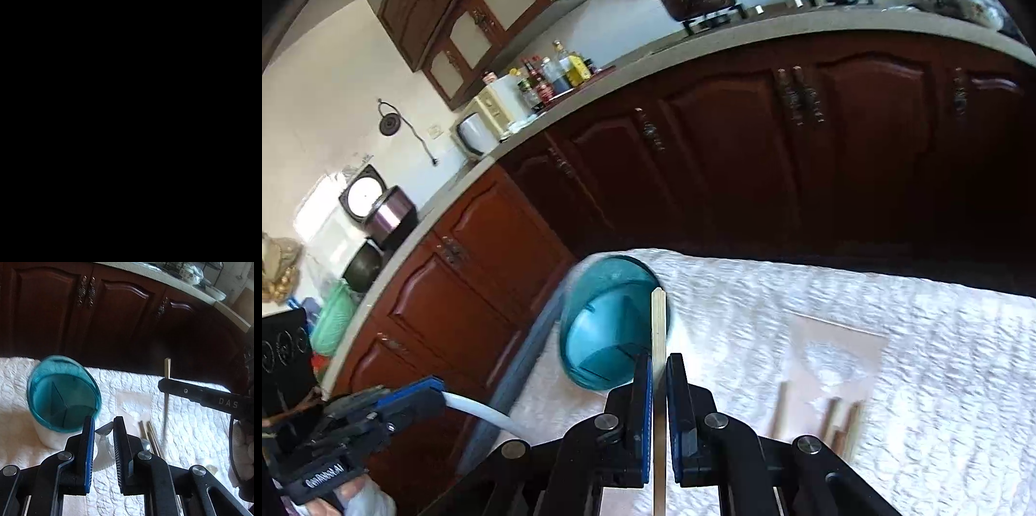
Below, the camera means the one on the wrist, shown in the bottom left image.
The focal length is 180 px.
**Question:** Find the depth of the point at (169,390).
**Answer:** Approx. 21.2 cm.

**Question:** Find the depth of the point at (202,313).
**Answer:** Approx. 101.7 cm.

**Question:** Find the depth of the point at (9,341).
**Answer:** Approx. 75.3 cm.

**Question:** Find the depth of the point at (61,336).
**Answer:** Approx. 85.4 cm.

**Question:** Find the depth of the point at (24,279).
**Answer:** Approx. 55.8 cm.

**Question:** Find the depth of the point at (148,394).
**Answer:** Approx. 46.9 cm.

